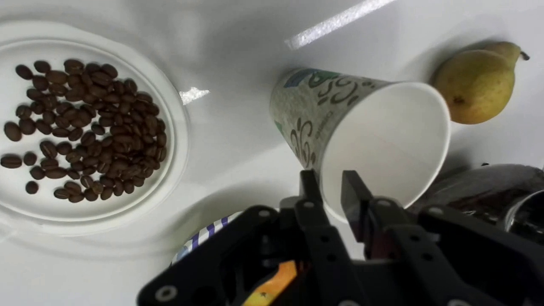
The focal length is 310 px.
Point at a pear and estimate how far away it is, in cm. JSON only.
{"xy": [472, 85], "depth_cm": 26.1}
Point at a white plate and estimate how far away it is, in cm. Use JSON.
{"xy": [179, 144], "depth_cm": 23.5}
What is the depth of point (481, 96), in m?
0.259
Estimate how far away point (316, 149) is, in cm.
16.0
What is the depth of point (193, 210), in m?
0.278
